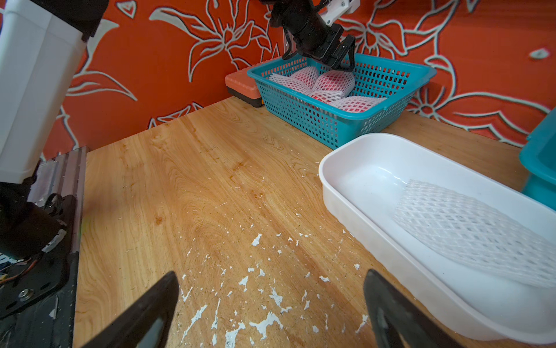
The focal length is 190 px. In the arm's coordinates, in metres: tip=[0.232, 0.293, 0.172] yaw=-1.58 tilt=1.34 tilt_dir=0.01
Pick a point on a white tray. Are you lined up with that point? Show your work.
White tray: at (489, 307)
Spot straight below the gripper: below the picture
Gap right in the picture ≈ 0.217 m
Gap up in the picture ≈ 0.031 m
Picture right, in the arm's axes = (cos(yaw), sin(yaw)) = (cos(-1.58), sin(-1.58)) = (-0.009, -1.000)
Picture up, in the arm's axes = (-sin(yaw), cos(yaw)) = (1.000, -0.009)
Move = gap right × picture right + gap up × picture up = 0.217 × (-0.009, -1.000) + 0.031 × (1.000, -0.009) = (0.029, -0.217) m
Target = tip + move = (0.232, 0.293) + (0.029, -0.217) = (0.261, 0.076) m
Distance to move = √(0.029² + (-0.217)²) = 0.219 m
Lined up (within 0.02 m)? 0.219 ≥ 0.02, so no
